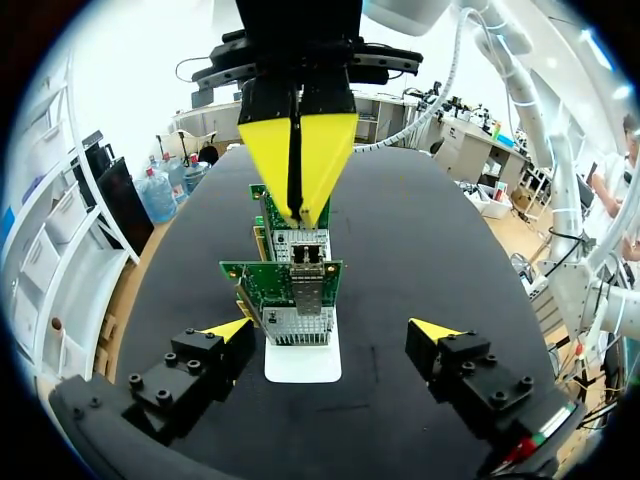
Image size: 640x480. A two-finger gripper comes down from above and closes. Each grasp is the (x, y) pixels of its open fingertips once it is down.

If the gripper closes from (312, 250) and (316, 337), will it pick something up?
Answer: No

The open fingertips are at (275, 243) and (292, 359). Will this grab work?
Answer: No

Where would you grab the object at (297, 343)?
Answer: [[214, 289], [357, 285]]

